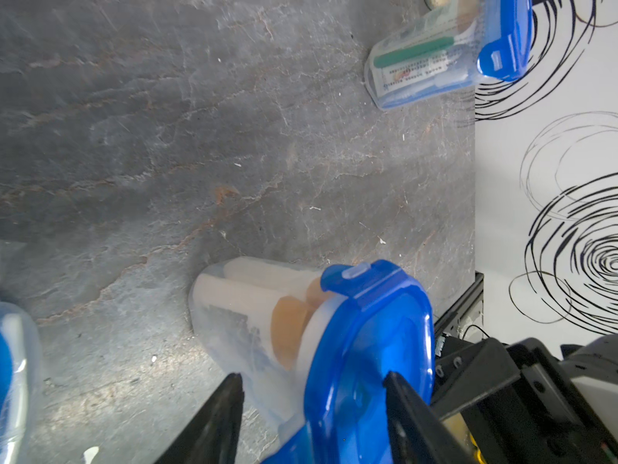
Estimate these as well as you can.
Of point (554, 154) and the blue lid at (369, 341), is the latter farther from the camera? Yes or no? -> No.
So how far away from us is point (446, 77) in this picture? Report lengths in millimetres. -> 264 mm.
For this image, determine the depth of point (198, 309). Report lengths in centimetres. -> 17.5 cm.
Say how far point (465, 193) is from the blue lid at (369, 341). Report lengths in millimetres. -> 594 mm.
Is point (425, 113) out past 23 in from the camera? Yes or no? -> No.
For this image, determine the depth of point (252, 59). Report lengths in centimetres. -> 21.5 cm.
